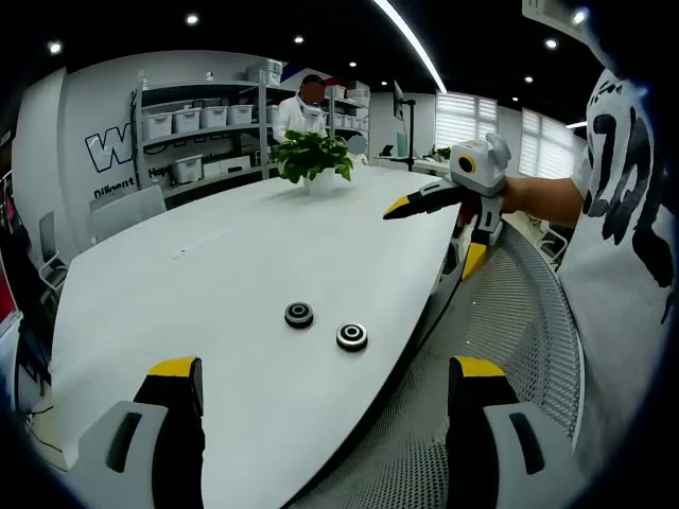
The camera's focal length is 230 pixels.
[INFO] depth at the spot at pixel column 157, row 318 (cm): 30.8
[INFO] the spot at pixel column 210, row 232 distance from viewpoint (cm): 63.8
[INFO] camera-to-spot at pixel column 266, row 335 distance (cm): 30.7
